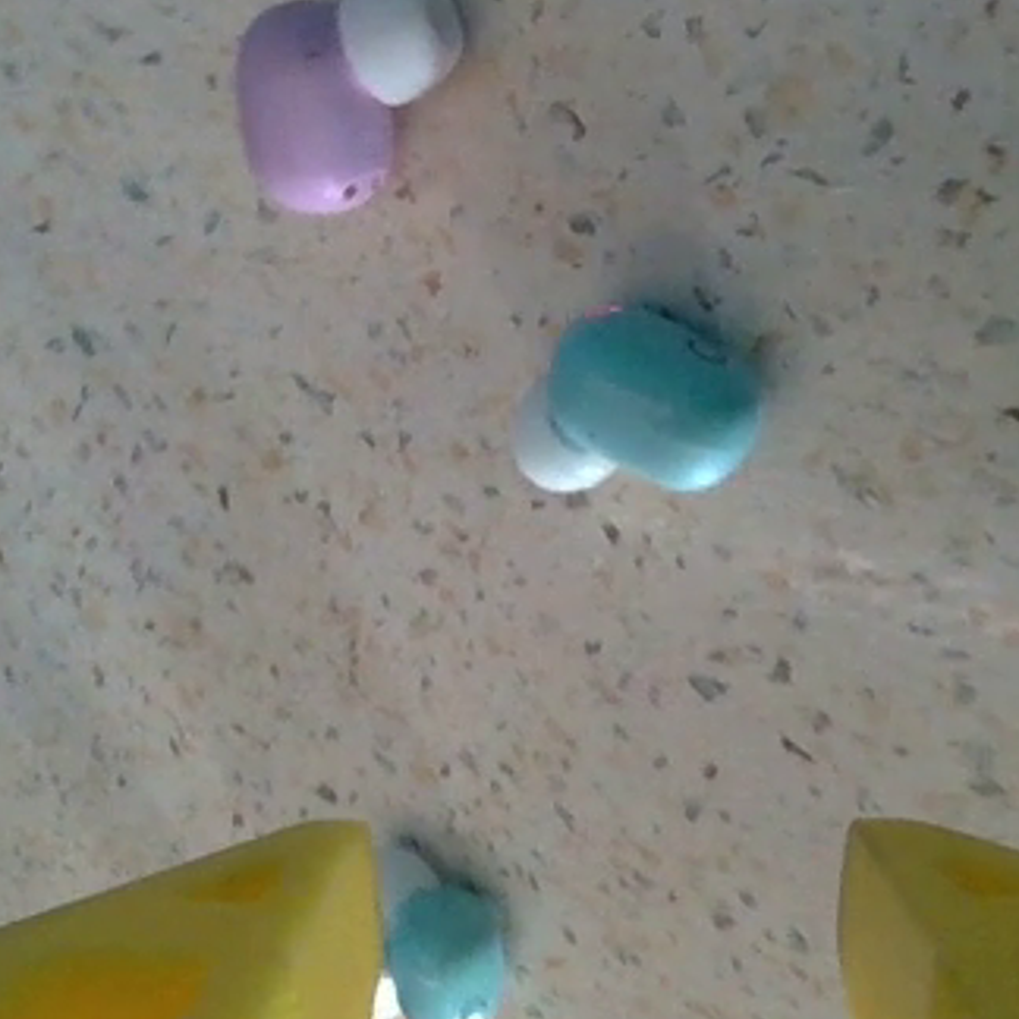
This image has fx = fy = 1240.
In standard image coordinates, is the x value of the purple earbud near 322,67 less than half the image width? Yes
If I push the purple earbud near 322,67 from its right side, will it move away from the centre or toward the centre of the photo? Away from the centre
